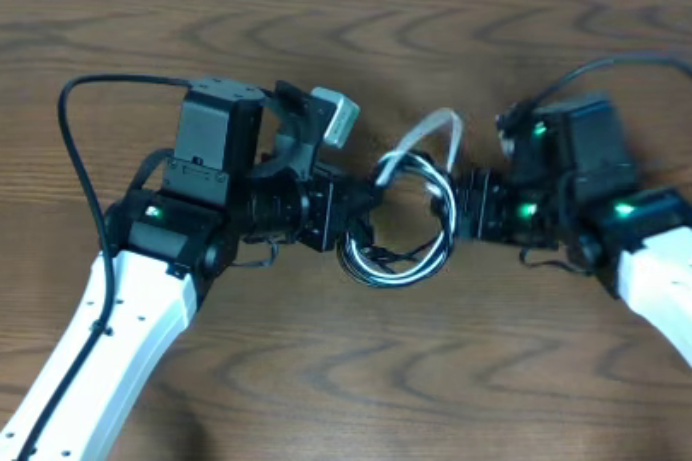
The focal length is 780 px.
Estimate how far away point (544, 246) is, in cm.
75.9
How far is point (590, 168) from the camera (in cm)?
62.0
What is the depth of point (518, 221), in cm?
71.5
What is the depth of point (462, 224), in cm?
74.3
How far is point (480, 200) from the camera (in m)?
0.742
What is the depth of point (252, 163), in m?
0.595
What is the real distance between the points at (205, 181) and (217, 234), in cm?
4.9
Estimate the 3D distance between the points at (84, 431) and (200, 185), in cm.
19.9
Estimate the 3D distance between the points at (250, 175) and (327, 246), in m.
0.086
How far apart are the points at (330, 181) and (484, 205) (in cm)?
17.0
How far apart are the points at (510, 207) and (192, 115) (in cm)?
32.0
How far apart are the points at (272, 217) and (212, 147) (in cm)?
9.4
